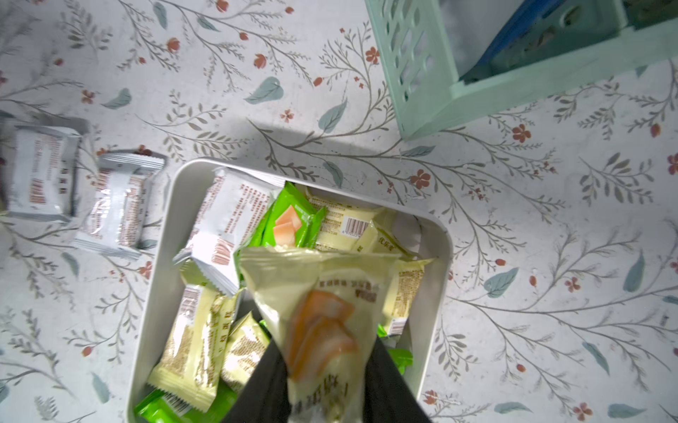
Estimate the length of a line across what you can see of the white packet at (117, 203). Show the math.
True size ≈ 8.5 cm
Edge pixels: (104, 253), (131, 153)
Size in the image = sqrt((131 - 104)^2 + (253 - 153)^2) = 104 px
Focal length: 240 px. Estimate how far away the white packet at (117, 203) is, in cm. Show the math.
Distance from the camera = focal length * true size / size in the image = 240 * 8.5 / 104 = 19.6 cm
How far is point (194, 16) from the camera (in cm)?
20.9
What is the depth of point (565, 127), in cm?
20.2
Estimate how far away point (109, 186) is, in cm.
19.3
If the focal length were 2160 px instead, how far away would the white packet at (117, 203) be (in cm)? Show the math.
Distance from the camera = focal length * true size / size in the image = 2160 * 8.5 / 104 = 176.5 cm
